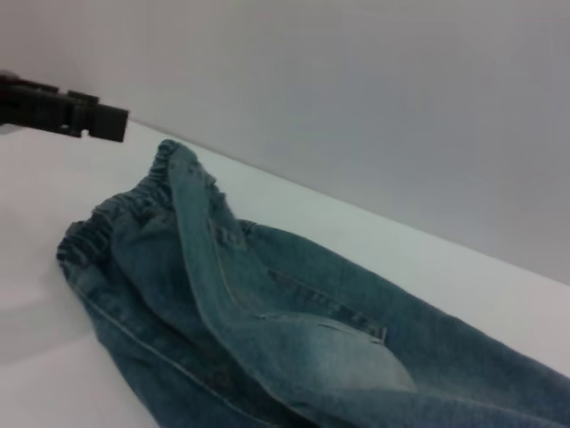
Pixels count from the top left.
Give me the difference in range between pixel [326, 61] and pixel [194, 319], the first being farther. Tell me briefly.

Roughly 11.7cm farther from the camera.

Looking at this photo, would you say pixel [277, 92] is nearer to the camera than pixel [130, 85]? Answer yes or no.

Yes

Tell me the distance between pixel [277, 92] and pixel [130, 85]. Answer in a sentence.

I get 25.3cm.

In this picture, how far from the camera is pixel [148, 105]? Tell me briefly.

Roughly 67.3cm.

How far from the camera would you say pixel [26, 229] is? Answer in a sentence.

It's roughly 47.9cm from the lens.

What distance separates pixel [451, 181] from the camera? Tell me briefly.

Roughly 42.6cm.

